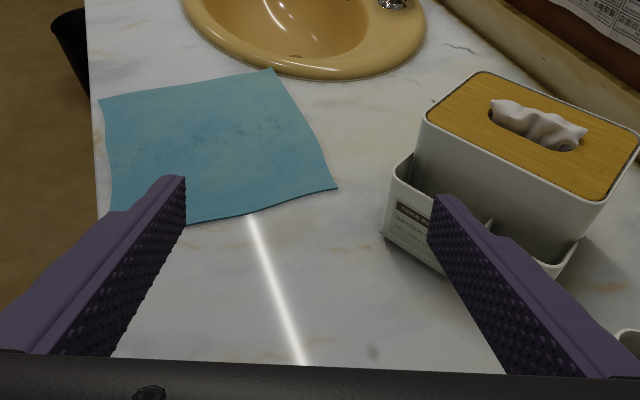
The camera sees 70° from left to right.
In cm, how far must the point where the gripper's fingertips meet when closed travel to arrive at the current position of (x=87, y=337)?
11.5

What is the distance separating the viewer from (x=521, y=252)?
154 millimetres

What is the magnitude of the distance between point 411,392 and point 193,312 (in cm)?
32.1

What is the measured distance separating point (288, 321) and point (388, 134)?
261 millimetres

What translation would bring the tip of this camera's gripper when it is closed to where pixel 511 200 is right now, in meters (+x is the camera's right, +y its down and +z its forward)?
(0.148, -0.004, 0.135)

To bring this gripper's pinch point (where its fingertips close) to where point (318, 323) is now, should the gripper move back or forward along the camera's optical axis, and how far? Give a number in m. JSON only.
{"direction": "forward", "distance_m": 0.155}

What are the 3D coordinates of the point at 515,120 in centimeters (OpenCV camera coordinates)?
(15.0, -6.1, 35.2)

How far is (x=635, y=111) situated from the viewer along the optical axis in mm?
497

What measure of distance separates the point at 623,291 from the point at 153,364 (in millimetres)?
431

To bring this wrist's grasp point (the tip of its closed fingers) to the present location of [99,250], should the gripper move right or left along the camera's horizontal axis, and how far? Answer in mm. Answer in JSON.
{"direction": "left", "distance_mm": 58}

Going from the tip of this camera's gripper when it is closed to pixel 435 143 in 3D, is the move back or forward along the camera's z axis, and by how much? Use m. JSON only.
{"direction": "forward", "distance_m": 0.155}

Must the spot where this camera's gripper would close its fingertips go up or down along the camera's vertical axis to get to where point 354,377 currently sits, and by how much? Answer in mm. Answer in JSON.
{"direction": "down", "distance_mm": 25}

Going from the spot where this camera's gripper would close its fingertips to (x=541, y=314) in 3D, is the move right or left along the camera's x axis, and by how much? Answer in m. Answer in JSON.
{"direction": "right", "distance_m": 0.062}

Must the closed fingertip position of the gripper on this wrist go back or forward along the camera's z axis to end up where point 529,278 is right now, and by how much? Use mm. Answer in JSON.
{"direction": "back", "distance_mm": 72}

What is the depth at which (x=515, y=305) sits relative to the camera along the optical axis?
0.130 metres

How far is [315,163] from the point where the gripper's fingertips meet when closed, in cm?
28.3

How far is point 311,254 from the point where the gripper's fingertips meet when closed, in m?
0.206

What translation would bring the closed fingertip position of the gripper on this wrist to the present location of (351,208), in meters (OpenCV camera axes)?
(0.035, 0.004, 0.241)

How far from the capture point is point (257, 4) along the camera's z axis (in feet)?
3.072

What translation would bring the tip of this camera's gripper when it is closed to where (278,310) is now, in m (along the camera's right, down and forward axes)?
(-0.029, 0.085, 0.162)
